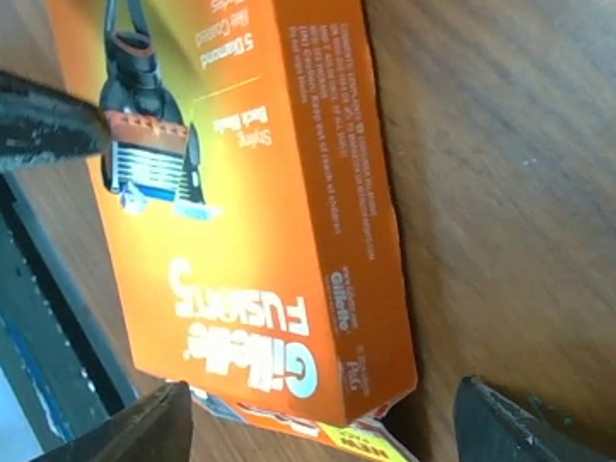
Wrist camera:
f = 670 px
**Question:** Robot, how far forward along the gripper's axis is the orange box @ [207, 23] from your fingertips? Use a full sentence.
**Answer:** The forward offset of the orange box from the gripper's fingertips along the gripper's pointing direction is 0.057 metres.

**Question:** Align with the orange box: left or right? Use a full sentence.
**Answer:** Relative to my fingers, the orange box is on my left.

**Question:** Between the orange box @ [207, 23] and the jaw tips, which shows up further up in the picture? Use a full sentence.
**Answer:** The orange box @ [207, 23] is further up in the picture.

